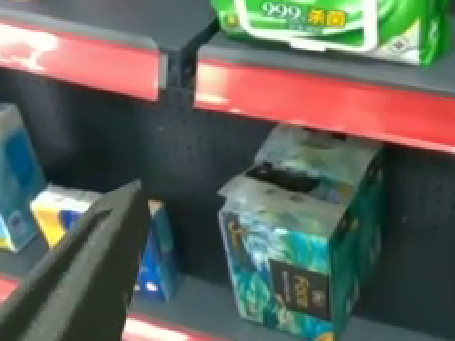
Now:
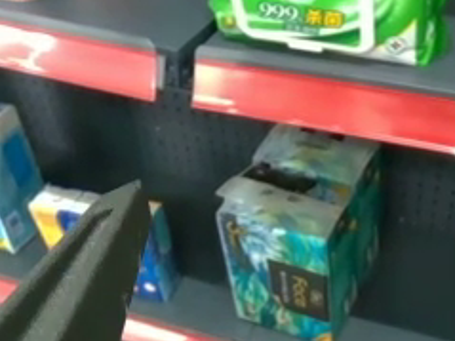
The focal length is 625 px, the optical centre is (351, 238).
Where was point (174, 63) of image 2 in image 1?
[176, 63]
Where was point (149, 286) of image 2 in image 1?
[150, 286]
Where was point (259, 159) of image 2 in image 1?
[262, 158]
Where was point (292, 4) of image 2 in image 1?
[295, 4]
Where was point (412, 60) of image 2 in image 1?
[415, 59]
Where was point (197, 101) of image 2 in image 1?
[199, 101]
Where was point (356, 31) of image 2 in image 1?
[359, 30]
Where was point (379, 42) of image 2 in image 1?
[382, 42]
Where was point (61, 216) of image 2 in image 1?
[63, 215]
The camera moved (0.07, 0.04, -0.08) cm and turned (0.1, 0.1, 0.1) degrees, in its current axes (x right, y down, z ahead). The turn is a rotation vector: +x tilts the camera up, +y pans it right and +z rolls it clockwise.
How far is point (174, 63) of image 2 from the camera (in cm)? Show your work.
Match in image 1: (176, 63)
Lens distortion: small
Corrected for the turn = (176, 63) rotated by (-0.1, -0.1, -0.1) degrees = (175, 64)
Disparity in x = 175 - 174 = 1 px, too small to triangulate
Depth by eye: about 49.9 cm
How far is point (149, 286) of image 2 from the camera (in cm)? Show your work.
Match in image 1: (150, 286)
Lens distortion: small
Corrected for the turn = (150, 286) rotated by (-0.1, -0.1, -0.1) degrees = (149, 287)
Disparity in y = 287 - 286 = 1 px, too small to triangulate
Depth by eye: about 79.0 cm
